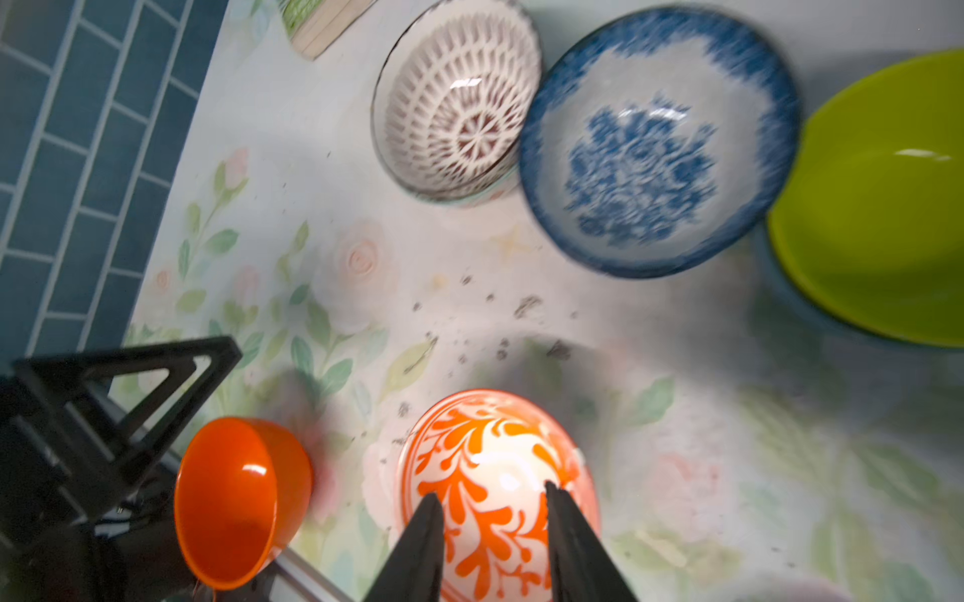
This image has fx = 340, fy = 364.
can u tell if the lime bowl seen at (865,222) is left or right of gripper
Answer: right
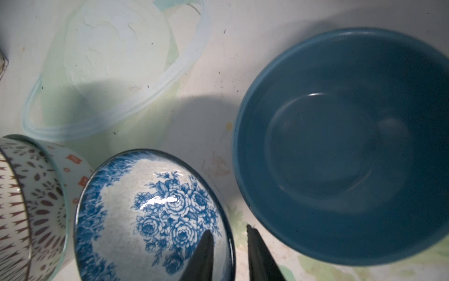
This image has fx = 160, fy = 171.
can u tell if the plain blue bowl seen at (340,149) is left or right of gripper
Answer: right
